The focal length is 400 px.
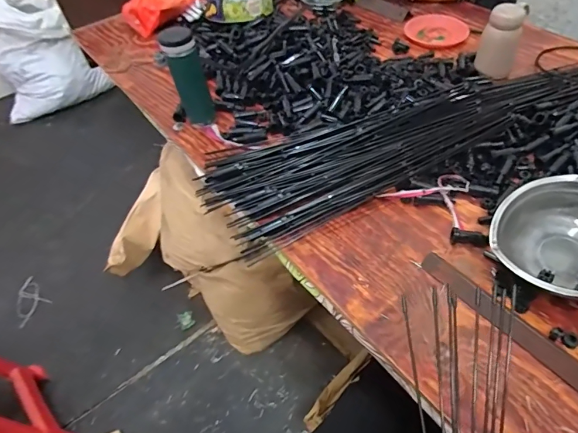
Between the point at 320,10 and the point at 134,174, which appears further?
the point at 134,174

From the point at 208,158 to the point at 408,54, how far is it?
587mm

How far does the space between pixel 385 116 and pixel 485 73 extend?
1.031ft

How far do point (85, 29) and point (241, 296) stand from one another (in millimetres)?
939

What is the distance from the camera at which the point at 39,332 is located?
1.553 m

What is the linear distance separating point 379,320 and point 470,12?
1.044 metres

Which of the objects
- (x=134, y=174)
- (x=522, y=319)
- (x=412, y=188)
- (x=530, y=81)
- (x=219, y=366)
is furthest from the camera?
(x=134, y=174)

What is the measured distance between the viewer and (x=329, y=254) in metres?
0.612

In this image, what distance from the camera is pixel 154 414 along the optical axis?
1290mm

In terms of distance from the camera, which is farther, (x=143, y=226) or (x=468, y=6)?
(x=143, y=226)

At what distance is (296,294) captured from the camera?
1183 millimetres

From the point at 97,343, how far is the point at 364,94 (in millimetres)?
1289

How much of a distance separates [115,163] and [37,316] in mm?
789

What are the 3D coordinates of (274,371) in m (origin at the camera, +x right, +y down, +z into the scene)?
(-0.041, 0.506, 1.296)

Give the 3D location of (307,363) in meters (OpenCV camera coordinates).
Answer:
(0.066, 0.482, 1.298)

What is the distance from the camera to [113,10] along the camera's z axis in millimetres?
1359

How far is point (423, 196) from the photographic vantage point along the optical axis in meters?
0.647

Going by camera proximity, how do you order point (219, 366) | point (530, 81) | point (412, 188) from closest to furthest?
1. point (412, 188)
2. point (530, 81)
3. point (219, 366)

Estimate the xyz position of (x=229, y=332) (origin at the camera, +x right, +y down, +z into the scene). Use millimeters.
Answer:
(-193, 384, 1339)

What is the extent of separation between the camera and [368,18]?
1.147m

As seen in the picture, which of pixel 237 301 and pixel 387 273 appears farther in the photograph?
pixel 237 301

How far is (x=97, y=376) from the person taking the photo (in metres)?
1.398

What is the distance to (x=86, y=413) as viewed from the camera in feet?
4.296
